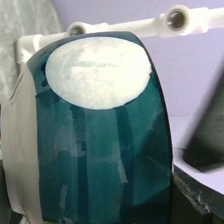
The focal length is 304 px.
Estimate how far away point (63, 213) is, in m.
0.113
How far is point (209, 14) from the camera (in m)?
0.415
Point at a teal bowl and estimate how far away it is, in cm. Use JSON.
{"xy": [97, 103], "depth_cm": 10.9}
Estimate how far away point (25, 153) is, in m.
0.116
